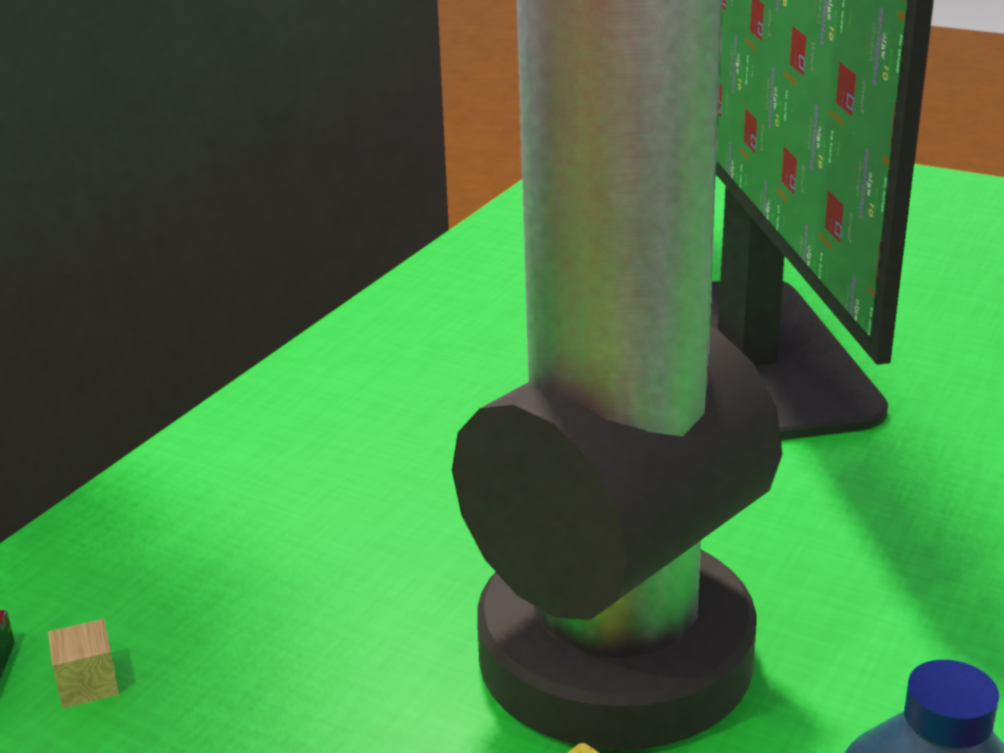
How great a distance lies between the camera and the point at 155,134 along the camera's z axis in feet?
3.87

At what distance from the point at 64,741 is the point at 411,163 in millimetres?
949

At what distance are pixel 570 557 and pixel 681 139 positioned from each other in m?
0.19

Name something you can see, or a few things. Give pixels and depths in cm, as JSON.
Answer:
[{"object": "block", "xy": [82, 663], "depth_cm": 70.2}]

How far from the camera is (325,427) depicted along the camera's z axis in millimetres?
941

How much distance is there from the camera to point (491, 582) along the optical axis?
733mm

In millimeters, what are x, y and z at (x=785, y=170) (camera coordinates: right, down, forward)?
(163, -118, 820)

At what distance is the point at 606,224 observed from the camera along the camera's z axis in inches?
22.56

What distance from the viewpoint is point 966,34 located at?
4.63m

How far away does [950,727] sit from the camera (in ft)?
1.57

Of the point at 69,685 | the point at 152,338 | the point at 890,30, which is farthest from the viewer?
the point at 152,338

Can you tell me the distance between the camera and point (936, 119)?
12.889 ft

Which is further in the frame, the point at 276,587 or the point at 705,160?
the point at 276,587

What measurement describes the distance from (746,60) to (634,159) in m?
0.34

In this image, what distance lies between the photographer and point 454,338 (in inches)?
41.20

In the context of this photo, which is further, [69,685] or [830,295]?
[830,295]

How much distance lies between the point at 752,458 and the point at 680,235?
13.0 centimetres

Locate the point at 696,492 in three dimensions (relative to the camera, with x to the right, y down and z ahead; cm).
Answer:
(8.6, 5.1, 63.4)
